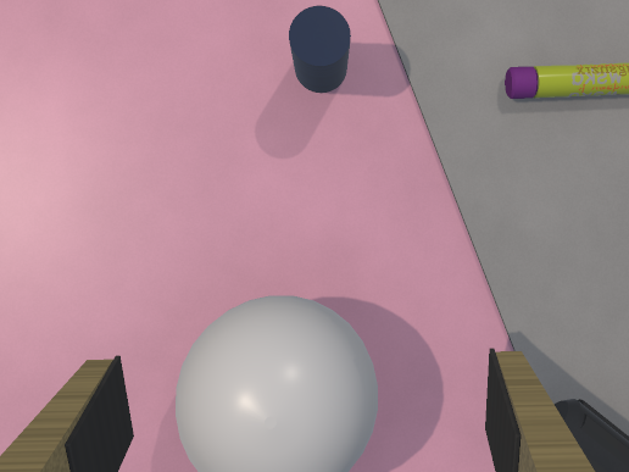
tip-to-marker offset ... 10.9 cm to the right / 1.3 cm up / 17.3 cm forward
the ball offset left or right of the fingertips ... 1.6 cm to the left
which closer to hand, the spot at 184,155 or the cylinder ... the cylinder
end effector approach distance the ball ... 7.5 cm
